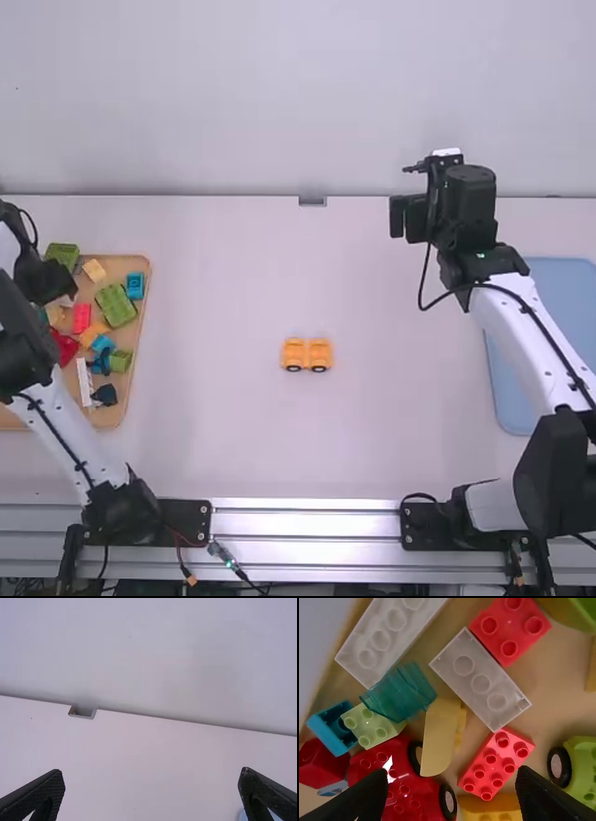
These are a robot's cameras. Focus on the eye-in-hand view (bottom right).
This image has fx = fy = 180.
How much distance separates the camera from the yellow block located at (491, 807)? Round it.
15 centimetres
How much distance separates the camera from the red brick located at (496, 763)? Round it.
14 centimetres
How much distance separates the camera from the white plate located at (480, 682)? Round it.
12 centimetres
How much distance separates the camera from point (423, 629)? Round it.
11 centimetres
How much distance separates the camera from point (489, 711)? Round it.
12 centimetres
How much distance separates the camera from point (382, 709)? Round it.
12 centimetres
